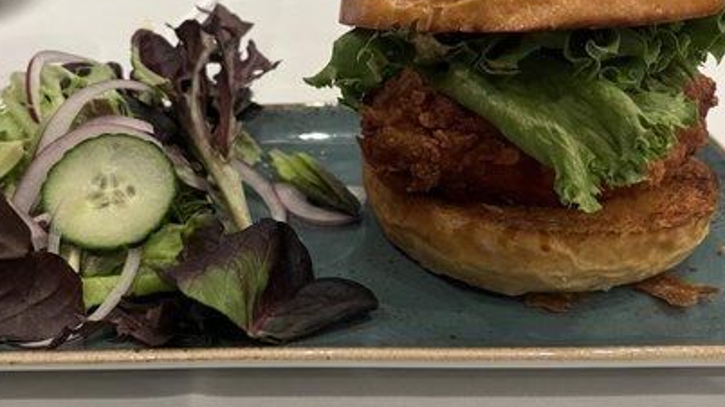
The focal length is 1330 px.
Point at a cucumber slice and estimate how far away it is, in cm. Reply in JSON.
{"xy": [109, 191], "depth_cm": 41.1}
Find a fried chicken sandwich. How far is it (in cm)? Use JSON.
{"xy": [536, 94], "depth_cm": 38.0}
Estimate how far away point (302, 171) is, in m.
0.454
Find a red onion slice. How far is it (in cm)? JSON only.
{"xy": [55, 157], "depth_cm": 42.1}
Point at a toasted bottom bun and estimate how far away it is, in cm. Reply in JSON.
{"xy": [550, 236], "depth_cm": 38.1}
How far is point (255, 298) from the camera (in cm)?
36.5
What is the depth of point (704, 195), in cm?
39.5
